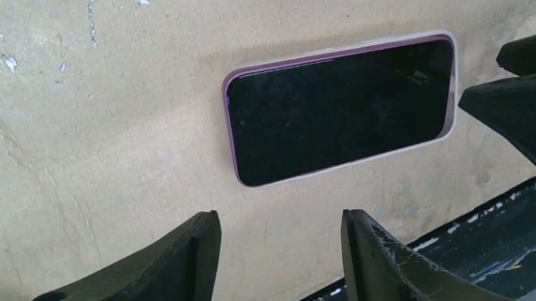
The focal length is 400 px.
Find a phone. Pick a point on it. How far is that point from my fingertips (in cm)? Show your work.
Where the fingertips would meet: pixel (281, 218), depth ≈ 14.8 cm
Phone: pixel (328, 108), depth ≈ 23.5 cm
Ahead = object depth - fingertip depth = 23.5 - 14.8 = 8.7 cm
Right of the fingertips ≈ 2.2 cm
Down from the fingertips ≈ -4.9 cm
Straight-line distance = sqrt(ahead^2 + right^2 + down^2) = sqrt(8.7^2 + 2.2^2 + (-4.9)^2) = 10.2 cm
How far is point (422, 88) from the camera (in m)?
0.25
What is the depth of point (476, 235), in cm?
33.5
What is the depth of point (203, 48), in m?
0.22
